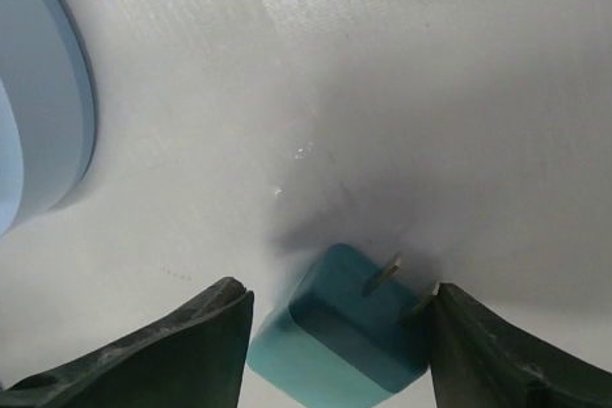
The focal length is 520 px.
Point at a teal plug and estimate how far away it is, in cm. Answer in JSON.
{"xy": [344, 346], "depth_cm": 13.3}
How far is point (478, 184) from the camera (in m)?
0.132
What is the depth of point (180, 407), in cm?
9.0
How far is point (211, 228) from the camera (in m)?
0.164
